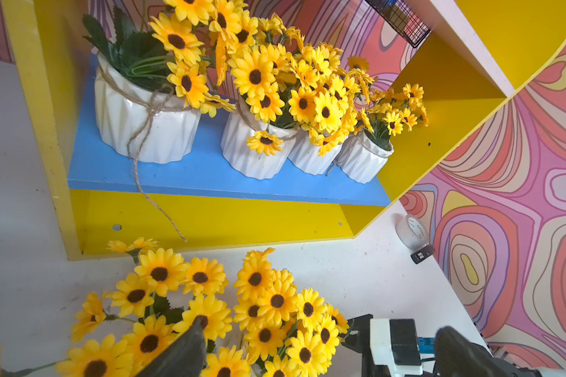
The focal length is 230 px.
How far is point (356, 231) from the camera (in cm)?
58.3
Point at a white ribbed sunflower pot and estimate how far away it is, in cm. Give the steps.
Position in the image: (362, 158)
Edge pixels: (349, 176), (372, 142)
Span in pixels = sqrt((372 - 349)^2 + (176 - 142)^2) = 41 px
Real span ≈ 7.7 cm
Depth = focal length * real span / span in pixels = 230 * 7.7 / 41 = 43.2 cm
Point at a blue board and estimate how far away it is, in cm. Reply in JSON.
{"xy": [201, 175], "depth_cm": 28.0}
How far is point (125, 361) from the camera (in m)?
0.154
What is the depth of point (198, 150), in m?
0.300
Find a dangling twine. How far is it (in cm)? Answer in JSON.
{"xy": [154, 108], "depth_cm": 21.2}
